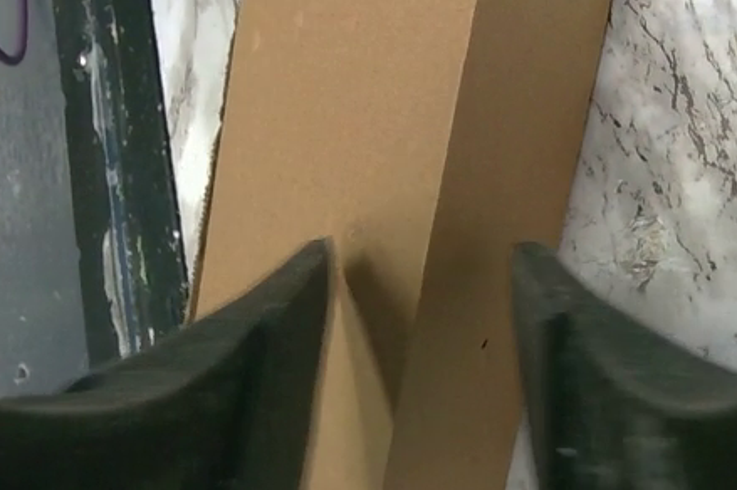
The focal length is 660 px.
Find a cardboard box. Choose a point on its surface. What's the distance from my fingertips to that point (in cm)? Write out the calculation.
Where the fingertips would meet: pixel (421, 252), depth ≈ 14.9 cm
Cardboard box: pixel (423, 9), depth ≈ 14.0 cm
Forward = object depth - fingertip depth = 14.0 - 14.9 = -0.9 cm
Right of the fingertips ≈ 0.1 cm
Down from the fingertips ≈ -5.2 cm
Total distance = √(forward² + right² + down²) = √((-0.9)² + 0.1² + (-5.2)²) = 5.3 cm
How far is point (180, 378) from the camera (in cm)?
7.4
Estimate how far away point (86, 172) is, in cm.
40.2
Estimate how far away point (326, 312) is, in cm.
14.1
